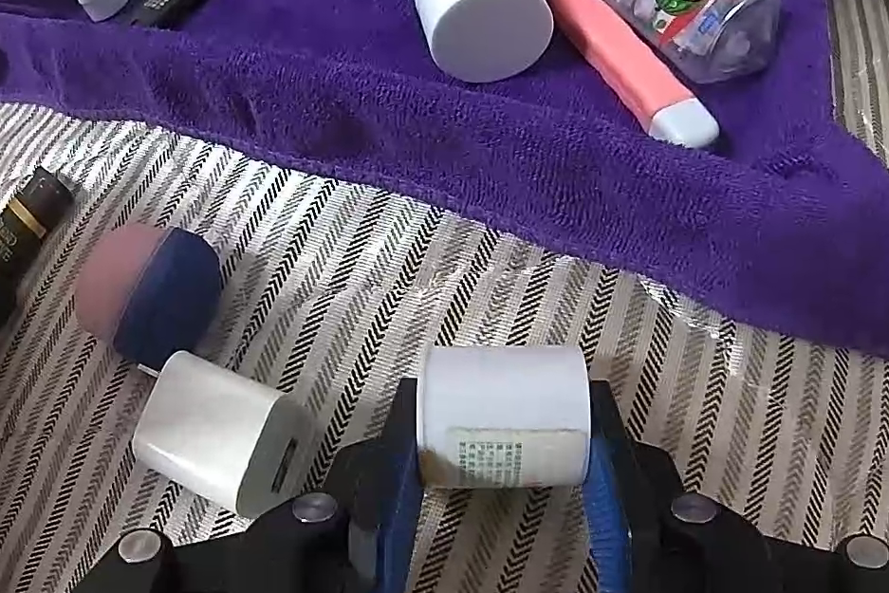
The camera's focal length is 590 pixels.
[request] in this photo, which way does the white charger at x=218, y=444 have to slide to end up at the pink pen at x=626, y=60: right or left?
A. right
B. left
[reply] A
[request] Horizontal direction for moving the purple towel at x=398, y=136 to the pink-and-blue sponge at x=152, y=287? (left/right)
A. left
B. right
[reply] A
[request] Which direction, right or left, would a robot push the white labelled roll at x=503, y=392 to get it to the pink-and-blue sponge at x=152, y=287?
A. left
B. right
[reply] A
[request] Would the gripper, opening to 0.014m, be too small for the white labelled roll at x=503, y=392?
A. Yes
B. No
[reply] A
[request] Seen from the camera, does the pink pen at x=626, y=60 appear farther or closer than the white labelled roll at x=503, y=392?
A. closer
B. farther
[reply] B
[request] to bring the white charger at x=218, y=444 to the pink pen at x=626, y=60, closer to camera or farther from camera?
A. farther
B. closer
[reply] A
